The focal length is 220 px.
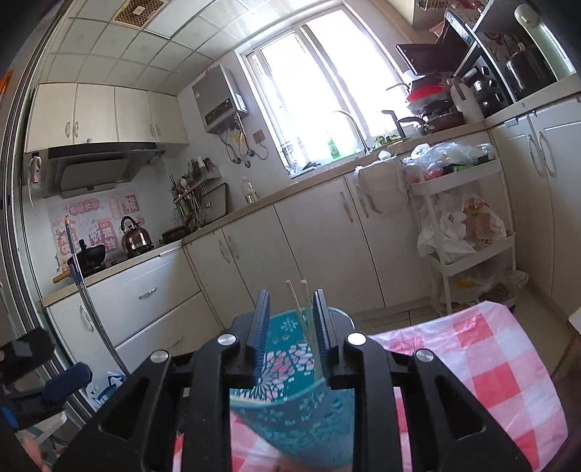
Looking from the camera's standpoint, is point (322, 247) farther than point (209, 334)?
No

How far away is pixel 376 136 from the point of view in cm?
132.7

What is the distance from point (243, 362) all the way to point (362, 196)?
0.939 m

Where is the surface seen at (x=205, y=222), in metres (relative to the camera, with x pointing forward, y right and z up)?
(1.750, -0.714, 0.175)

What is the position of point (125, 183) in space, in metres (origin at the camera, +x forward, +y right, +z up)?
(1.526, -1.473, 0.526)

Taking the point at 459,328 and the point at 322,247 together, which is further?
the point at 322,247

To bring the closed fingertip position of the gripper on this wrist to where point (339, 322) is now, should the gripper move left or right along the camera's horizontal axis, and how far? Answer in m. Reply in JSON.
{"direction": "right", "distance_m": 0.019}

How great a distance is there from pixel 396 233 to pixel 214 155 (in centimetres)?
157.0

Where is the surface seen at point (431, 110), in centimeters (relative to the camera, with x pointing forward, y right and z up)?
(86.0, 74.2, 70.6)

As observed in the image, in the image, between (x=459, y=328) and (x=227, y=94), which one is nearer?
(x=459, y=328)

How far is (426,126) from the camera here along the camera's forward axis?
771mm

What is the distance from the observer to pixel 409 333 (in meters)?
0.314

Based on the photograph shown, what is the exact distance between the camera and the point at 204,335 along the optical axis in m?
1.331

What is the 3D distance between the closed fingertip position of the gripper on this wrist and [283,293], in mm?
1119

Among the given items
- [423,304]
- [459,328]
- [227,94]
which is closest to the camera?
[459,328]

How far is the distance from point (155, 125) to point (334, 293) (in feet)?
6.348

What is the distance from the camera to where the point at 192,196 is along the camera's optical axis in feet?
5.741

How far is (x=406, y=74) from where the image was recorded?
93.5cm

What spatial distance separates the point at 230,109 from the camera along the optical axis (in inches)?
55.79

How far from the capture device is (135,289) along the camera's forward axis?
39.54 inches

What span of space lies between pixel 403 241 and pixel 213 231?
3.373 feet

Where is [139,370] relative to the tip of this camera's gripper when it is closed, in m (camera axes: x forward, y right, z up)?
(-0.076, -0.053, -0.007)

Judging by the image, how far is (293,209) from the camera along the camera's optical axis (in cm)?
106.1

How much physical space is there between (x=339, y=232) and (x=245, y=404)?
94.1cm

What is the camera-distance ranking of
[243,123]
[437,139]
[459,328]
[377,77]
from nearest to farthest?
[459,328] < [437,139] < [377,77] < [243,123]

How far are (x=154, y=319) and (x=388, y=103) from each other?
2020 millimetres

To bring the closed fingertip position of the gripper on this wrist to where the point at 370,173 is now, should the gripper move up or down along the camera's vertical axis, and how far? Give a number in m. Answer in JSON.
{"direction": "up", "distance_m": 0.292}
